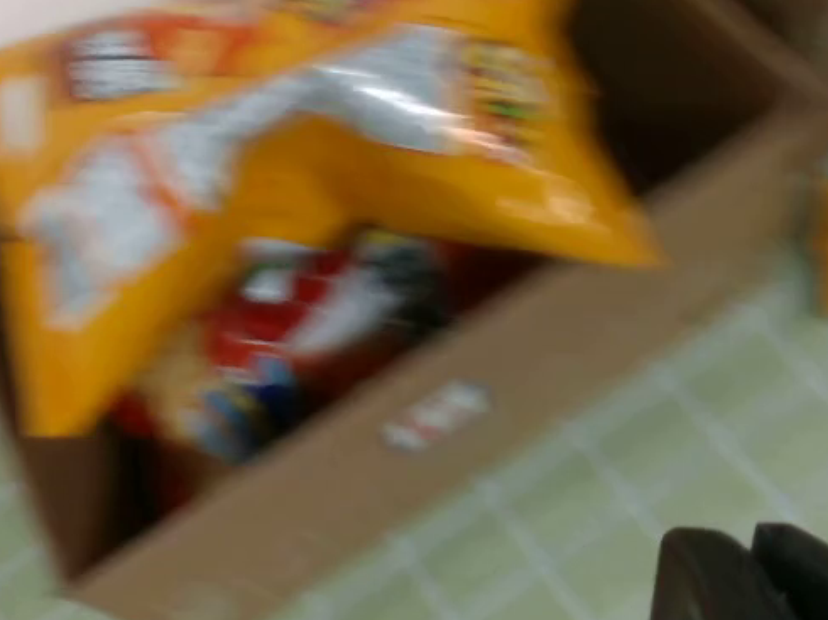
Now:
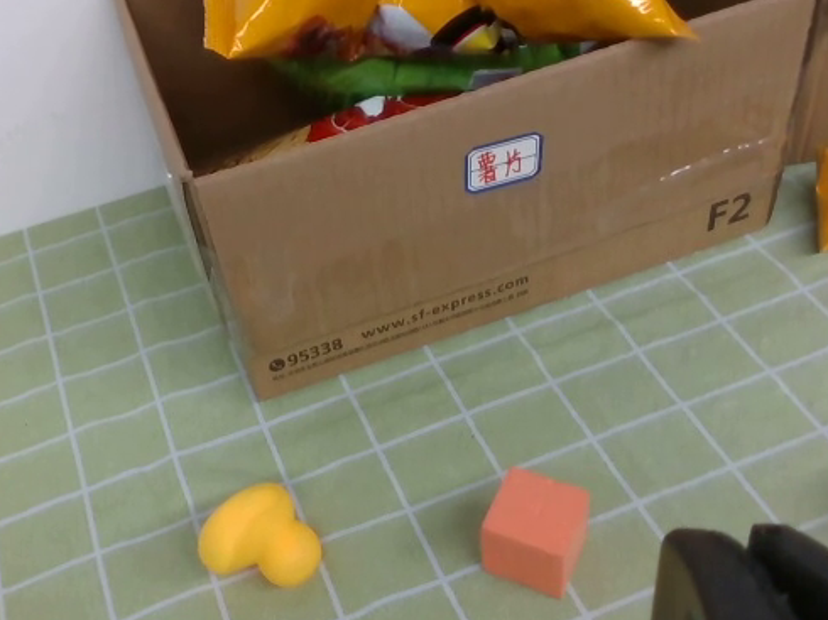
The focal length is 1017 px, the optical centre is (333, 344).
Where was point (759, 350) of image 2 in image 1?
[770, 488]
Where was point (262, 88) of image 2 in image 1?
hidden
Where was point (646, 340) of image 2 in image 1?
[640, 490]
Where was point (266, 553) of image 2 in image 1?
out of view
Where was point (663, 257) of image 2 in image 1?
[644, 368]
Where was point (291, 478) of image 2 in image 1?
out of view
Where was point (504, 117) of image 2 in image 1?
[426, 387]
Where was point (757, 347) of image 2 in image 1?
[768, 483]
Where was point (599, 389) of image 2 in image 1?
[595, 571]
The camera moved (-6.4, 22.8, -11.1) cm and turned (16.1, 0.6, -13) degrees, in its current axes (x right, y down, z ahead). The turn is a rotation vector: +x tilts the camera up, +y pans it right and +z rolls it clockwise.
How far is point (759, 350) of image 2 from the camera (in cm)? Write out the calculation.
In image 1: (770, 488)
Lens distortion: small
With the camera's turn undone = (770, 488) rotated by (-16.1, -0.6, 13) degrees = (718, 904)
Parallax in y = 904 - 350 = 554 px
Pixels from centre = 904 - 344 = 560 px
Depth = (focal length * move down - pixels from centre * move ahead) / parallax = (1017 * 22.8 - 560 * (-11.1)) / 554 = (23187.6 - (-6216)) / 554 = 29403.6 / 554 = 53.1 cm
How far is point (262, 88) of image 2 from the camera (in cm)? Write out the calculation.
In image 1: hidden, so can't triangulate
Depth ≈ 65.3 cm
